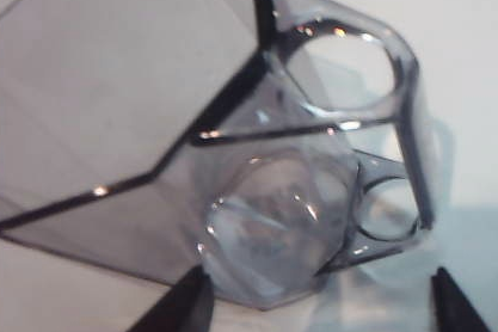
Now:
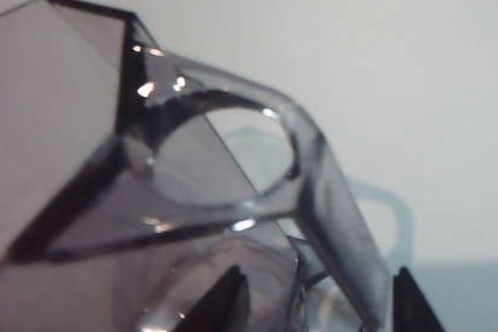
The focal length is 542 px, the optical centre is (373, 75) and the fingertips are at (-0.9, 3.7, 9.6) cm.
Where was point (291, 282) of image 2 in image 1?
[352, 185]
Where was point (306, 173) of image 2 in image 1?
[406, 88]
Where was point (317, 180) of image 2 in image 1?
[412, 95]
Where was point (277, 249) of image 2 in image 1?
[338, 158]
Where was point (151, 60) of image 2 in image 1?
out of view
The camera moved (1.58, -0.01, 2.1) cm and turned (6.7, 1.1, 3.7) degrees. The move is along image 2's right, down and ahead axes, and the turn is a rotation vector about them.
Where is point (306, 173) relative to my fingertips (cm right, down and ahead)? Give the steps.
In image 1: (406, 88)
Lens distortion: small
Without the rotation = (406, 88) rotated by (-6.7, -1.1, -3.7) degrees = (399, 150)
Shift in x = 399 - 306 = 93 px
Pixels from centre = 399 - 373 = 26 px
Depth = (focal length * move right - pixels from centre * move ahead) / shift = (542 * 1.58 - 26 * 2.1) / 93 = (856.36 - 54.6) / 93 = 801.76 / 93 = 8.6 cm
Right of the camera = (x - centre x) * depth / focal length = (306 - 373) * 8.6 / 542 = -1.1 cm
Down from the camera = (y - centre y) * depth / focal length = (173 - 75) * 8.6 / 542 = 1.6 cm
Offset = (right, down, depth) - fingertips = (-1.1, 1.6, 8.6) - (-0.9, 3.7, 9.6) = (-0.2, -2.1, -1.0) cm
Between the fingers? no
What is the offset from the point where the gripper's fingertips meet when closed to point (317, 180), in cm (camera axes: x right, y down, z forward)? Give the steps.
In image 1: (412, 95)
Lens distortion: small
Without the rotation = (412, 95) rotated by (-6.7, -1.1, -3.7) degrees = (405, 157)
Shift in x = 405 - 317 = 88 px
Pixels from centre = 405 - 373 = 32 px
Depth = (focal length * move right - pixels from centre * move ahead) / shift = (542 * 1.58 - 32 * 2.1) / 88 = (856.36 - 67.2) / 88 = 789.16 / 88 = 9.0 cm
Right of the camera = (x - centre x) * depth / focal length = (317 - 373) * 9.0 / 542 = -0.9 cm
Down from the camera = (y - centre y) * depth / focal length = (180 - 75) * 9.0 / 542 = 1.7 cm
Offset = (right, down, depth) - fingertips = (-0.9, 1.7, 9.0) - (-0.9, 3.7, 9.6) = (0.0, -2.0, -0.6) cm
Between the fingers? no
